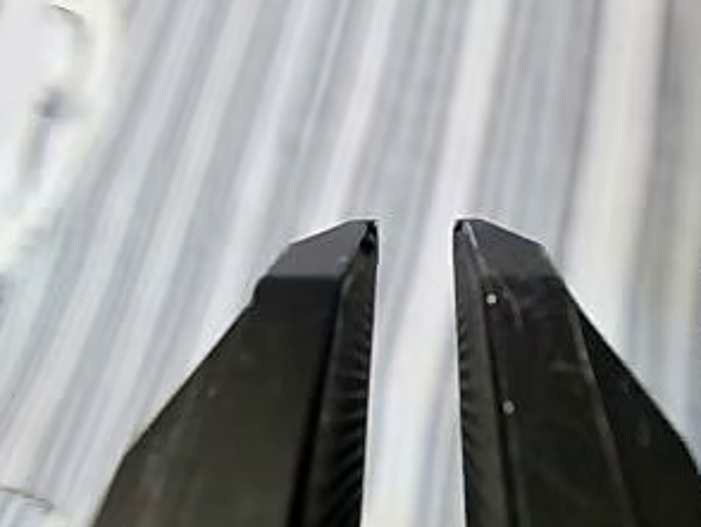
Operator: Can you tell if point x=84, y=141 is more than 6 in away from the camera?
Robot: Yes
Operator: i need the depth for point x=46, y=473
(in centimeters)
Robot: Estimated at 25.1 cm.
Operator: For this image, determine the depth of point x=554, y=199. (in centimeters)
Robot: Roughly 15.3 cm from the viewpoint.
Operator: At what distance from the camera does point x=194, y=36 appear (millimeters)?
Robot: Somewhere near 303 mm.
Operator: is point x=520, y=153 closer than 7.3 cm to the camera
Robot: No
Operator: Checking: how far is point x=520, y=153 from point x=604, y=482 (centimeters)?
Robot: My estimate is 11.7 cm.
